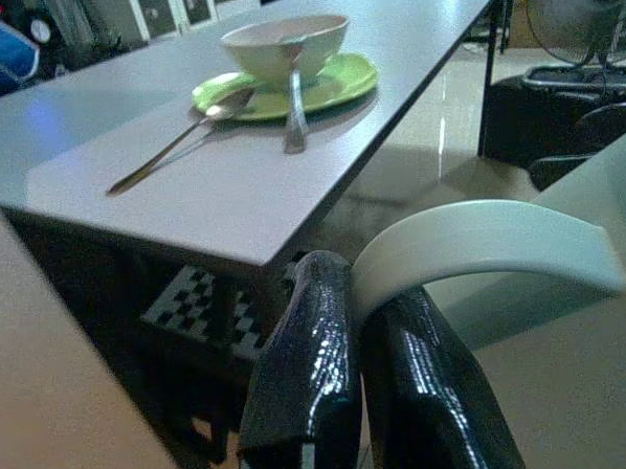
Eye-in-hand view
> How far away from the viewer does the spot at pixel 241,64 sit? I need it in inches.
about 19.3 in
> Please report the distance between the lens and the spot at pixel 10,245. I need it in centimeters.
about 31.9 cm
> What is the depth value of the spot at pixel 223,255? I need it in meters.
about 0.286 m
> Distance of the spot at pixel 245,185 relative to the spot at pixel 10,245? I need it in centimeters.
about 18.1 cm
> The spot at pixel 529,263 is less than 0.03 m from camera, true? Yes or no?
no
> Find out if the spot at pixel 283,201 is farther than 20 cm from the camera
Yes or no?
yes
